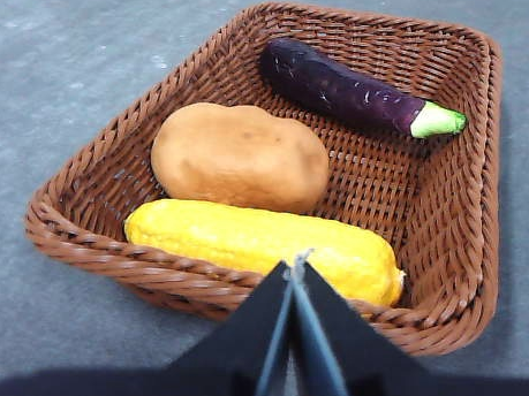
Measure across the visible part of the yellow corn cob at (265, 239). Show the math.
Real size ≈ 12.4 cm
Edge pixels: (139, 208), (403, 274)
Size in pixels = √((403 − 139)² + (274 − 208)²) = 272 px
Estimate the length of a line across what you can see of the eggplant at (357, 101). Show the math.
Real size ≈ 3.4 cm
Edge pixels: (348, 123), (369, 76)
Size in pixels = √((369 − 348)² + (123 − 76)²) = 51 px
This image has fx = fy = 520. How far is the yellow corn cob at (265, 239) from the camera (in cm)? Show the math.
Depth = focal length × real size ÷ size in pixels = 520 × 12.4 ÷ 272 = 23.7 cm
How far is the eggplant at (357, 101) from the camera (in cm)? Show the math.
Depth = focal length × real size ÷ size in pixels = 520 × 3.4 ÷ 51 = 34.7 cm
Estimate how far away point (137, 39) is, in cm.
49.4
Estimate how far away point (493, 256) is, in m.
0.201
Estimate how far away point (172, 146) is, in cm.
25.3
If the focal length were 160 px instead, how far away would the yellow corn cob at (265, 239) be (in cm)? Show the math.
Depth = focal length × real size ÷ size in pixels = 160 × 12.4 ÷ 272 = 7.3 cm
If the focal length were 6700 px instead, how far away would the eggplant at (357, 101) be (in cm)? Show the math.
Depth = focal length × real size ÷ size in pixels = 6700 × 3.4 ÷ 51 = 446.7 cm
